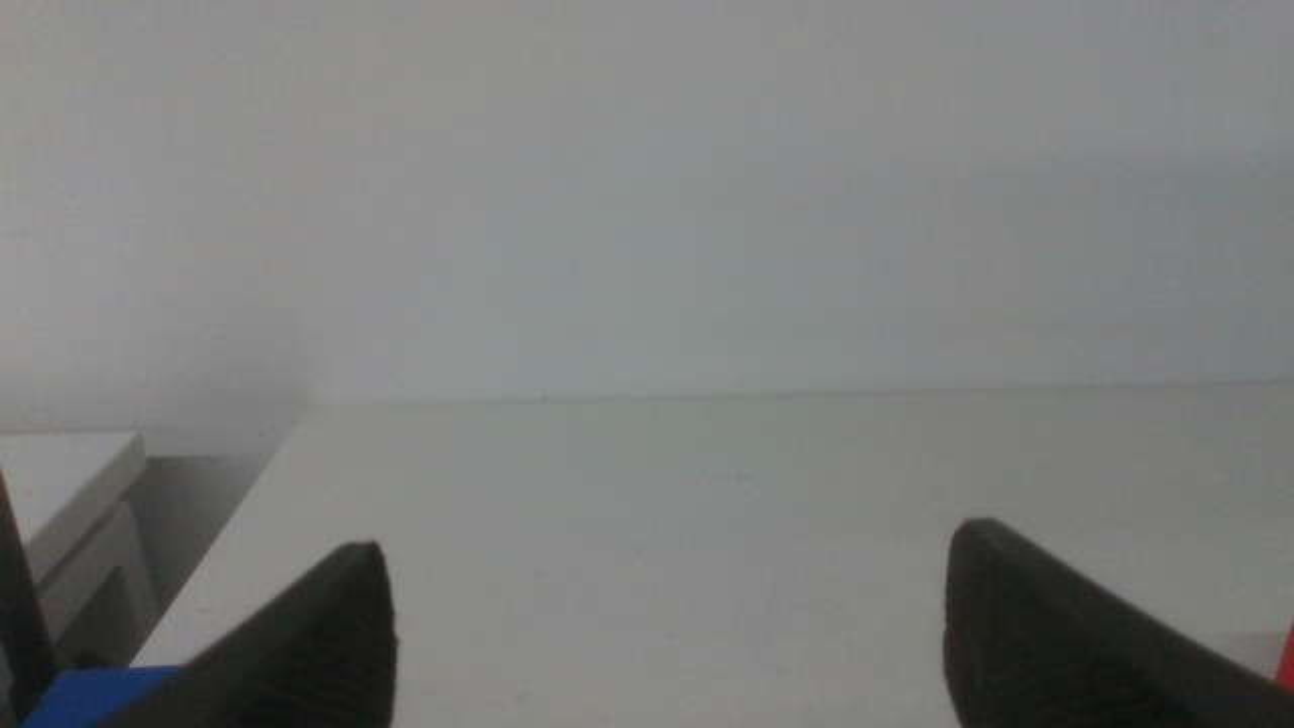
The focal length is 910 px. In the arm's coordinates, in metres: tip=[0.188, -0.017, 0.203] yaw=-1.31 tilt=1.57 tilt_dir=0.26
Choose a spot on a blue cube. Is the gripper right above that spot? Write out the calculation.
Blue cube: at (91, 696)
Where the gripper would land: below the image
Error right in the image ≈ -0.192 m
Error up in the image ≈ 0.150 m
Image right, in the arm's axes = (cos(yaw), sin(yaw)) = (cos(-1.31), sin(-1.31)) = (0.258, -0.966)
Image up, in the arm's axes = (-sin(yaw), cos(yaw)) = (0.966, 0.258)
Move = error right × image right + error up × image up = -0.192 × (0.258, -0.966) + 0.150 × (0.966, 0.258) = (0.095, 0.224) m
Goal = tip + move = (0.188, -0.017) + (0.095, 0.224) = (0.283, 0.207) m
Length of the move = √(0.095² + 0.224²) = 0.243 m
Lined up (within 0.02 m)? 0.243 ≥ 0.02, so no
